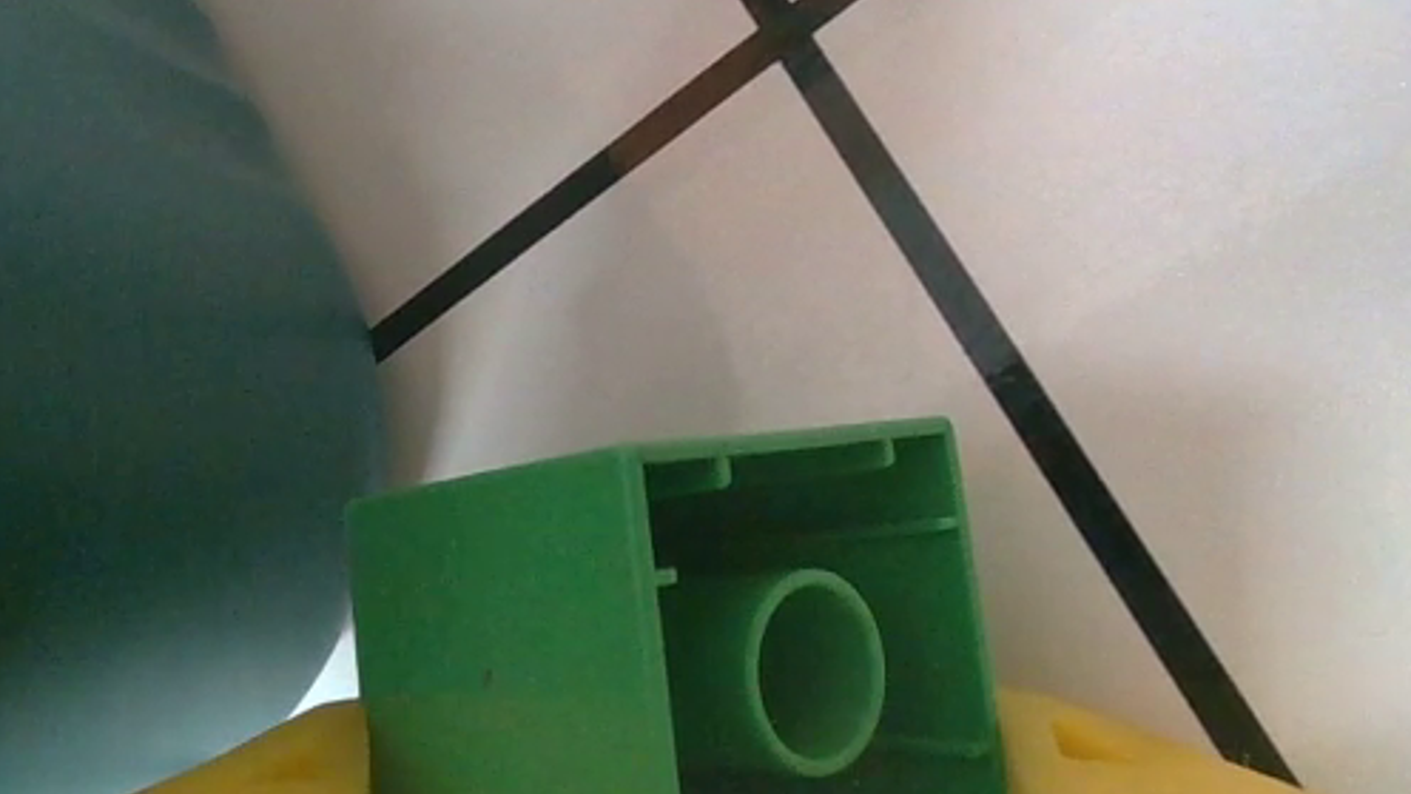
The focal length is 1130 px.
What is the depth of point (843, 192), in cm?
10.7
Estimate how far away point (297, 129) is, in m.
0.136
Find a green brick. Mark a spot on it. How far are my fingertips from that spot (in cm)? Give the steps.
Where the fingertips would meet: pixel (678, 771), depth: about 9.3 cm
Green brick: pixel (706, 630), depth: about 7.5 cm
Forward = object depth - fingertip depth = 7.5 - 9.3 = -1.8 cm
Right of the fingertips: about 0.2 cm
Down from the fingertips: about -1.6 cm
Distance = sqrt(forward^2 + right^2 + down^2) = sqrt((-1.8)^2 + 0.2^2 + (-1.6)^2) = 2.4 cm
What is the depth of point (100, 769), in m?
0.092
